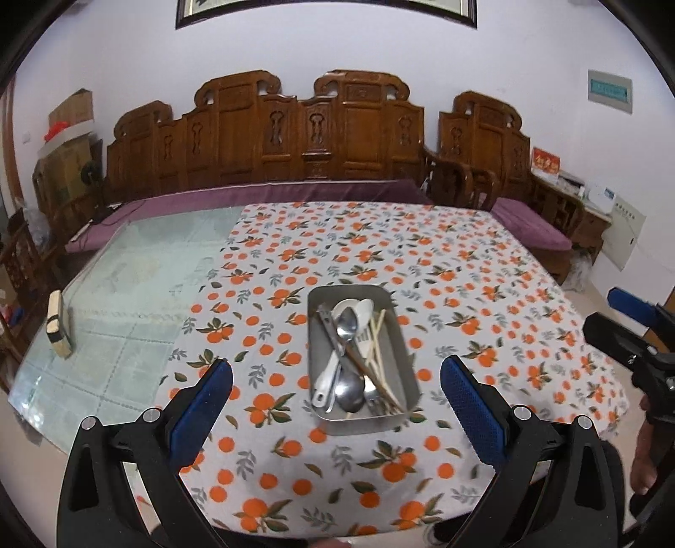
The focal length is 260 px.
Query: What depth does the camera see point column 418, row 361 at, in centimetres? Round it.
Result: 35 centimetres
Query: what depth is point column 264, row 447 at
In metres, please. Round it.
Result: 0.25 metres
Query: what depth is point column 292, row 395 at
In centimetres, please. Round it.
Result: 31 centimetres
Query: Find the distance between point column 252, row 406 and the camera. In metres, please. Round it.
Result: 0.29 metres
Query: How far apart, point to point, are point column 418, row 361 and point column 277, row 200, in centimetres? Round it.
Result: 96 centimetres
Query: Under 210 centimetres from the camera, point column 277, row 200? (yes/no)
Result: yes
